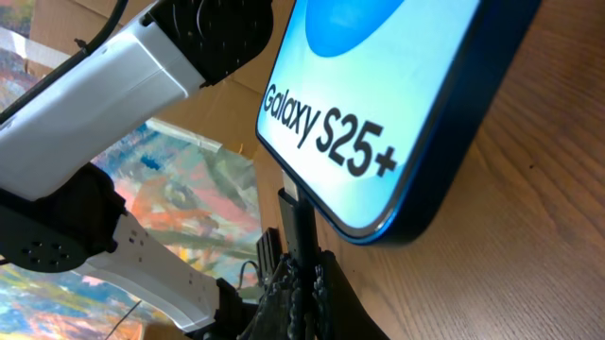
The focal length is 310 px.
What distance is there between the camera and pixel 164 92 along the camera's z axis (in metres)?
0.212

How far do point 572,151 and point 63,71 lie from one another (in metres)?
0.406

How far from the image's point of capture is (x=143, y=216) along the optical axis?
113.3 cm

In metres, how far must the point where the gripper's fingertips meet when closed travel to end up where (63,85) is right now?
0.212

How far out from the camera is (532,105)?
1.009ft

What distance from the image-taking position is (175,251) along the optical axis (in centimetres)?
126.6

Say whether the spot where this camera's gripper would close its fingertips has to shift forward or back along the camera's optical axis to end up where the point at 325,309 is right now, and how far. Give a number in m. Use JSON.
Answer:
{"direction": "back", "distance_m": 0.030}

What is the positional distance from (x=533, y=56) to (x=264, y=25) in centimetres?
30.3

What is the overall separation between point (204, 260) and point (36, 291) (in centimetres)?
60.2

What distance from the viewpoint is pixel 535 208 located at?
275 mm

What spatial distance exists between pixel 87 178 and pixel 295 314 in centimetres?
31.8

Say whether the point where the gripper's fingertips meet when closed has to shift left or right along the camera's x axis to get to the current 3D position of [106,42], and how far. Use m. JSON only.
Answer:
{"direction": "left", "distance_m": 0.126}

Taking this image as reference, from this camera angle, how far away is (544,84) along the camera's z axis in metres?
0.306

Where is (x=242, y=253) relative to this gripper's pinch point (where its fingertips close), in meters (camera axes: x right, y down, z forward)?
(-0.248, 0.334, 1.237)

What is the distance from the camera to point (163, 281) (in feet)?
1.209

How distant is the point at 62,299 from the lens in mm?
1176

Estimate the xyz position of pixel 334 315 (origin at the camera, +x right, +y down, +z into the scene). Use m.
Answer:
(0.007, 0.030, 0.062)

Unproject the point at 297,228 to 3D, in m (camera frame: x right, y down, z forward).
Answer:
(-0.001, 0.016, 0.083)

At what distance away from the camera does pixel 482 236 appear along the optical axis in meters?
0.306

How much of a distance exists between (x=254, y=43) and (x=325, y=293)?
0.566ft

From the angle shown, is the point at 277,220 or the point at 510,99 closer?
the point at 510,99

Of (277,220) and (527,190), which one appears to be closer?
(527,190)

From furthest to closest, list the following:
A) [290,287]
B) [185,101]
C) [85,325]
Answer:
[85,325] > [185,101] > [290,287]

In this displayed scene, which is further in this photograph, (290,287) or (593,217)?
(593,217)

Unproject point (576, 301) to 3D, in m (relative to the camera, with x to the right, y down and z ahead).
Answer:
(0.211, 0.102, 0.232)

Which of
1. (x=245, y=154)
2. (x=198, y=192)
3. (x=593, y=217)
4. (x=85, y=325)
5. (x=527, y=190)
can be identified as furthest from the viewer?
(x=85, y=325)

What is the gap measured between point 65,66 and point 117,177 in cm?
93.0
